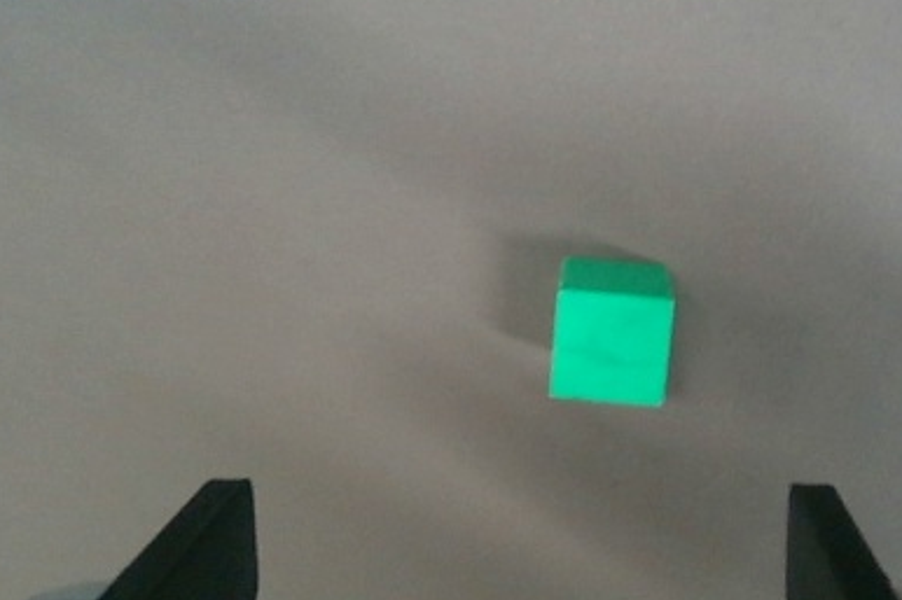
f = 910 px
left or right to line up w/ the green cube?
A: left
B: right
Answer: B
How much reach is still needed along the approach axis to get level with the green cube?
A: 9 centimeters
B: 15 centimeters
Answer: A
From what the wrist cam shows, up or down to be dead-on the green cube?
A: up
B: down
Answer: A
